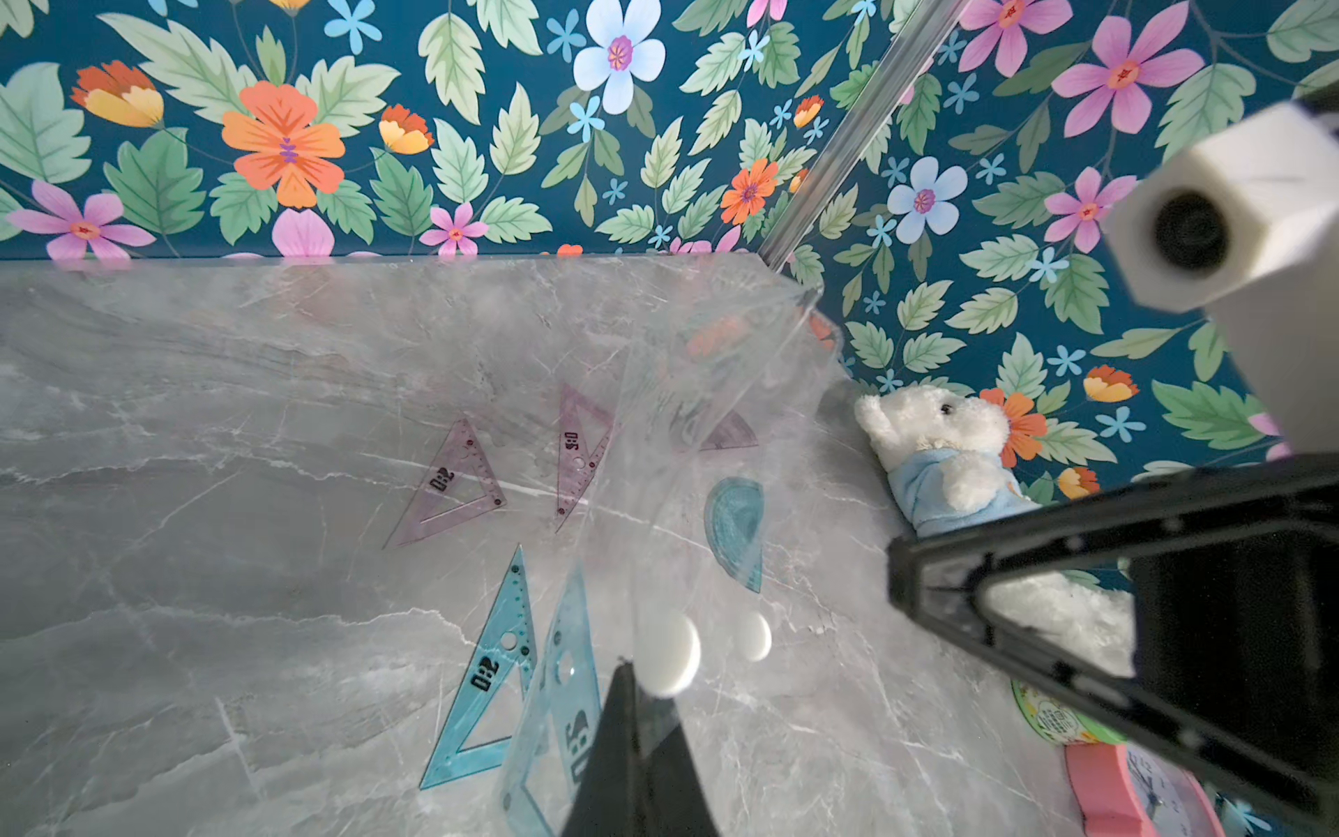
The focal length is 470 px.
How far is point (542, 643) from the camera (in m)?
0.297
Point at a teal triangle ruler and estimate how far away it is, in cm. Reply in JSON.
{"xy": [485, 676], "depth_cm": 27.6}
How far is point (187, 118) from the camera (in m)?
0.304
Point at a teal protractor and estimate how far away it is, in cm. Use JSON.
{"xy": [740, 522], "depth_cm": 41.2}
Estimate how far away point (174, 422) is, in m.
0.284
